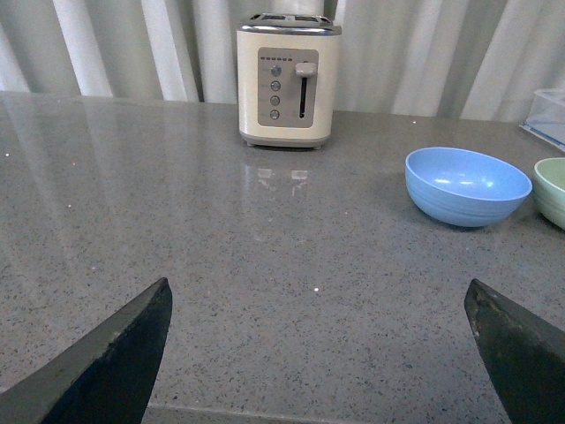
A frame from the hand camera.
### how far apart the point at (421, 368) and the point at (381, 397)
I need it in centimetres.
3.9 cm

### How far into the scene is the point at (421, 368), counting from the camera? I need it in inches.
9.5 in

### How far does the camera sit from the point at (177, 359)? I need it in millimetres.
240 mm

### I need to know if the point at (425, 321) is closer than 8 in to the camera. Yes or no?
no

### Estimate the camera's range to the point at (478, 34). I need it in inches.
27.5 in

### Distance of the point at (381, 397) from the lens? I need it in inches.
8.7 in

